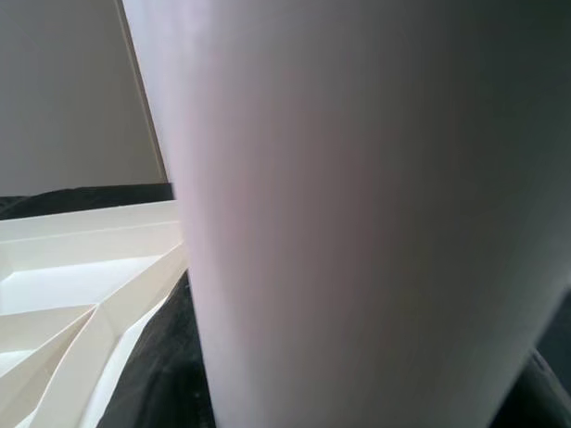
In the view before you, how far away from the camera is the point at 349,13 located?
4.0 cm

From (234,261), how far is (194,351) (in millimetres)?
20

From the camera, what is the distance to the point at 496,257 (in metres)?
0.050

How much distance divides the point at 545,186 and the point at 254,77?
0.038 m

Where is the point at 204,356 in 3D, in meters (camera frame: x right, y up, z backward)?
(-0.014, -0.024, -0.062)

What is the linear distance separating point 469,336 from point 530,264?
14 mm

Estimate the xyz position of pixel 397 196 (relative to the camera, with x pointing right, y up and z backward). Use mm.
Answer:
(14, 2, -46)

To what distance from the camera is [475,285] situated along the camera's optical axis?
0.052 m

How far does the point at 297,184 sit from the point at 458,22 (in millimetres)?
25

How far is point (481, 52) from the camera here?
4.0 centimetres

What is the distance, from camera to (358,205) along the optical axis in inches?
1.84

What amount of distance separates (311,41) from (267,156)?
1.4 centimetres

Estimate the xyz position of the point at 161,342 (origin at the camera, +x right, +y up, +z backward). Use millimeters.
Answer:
(-21, -22, -64)

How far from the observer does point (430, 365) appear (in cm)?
5.7

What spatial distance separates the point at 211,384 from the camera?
0.208 feet

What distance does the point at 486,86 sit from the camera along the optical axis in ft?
0.137

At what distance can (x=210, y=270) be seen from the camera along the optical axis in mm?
57
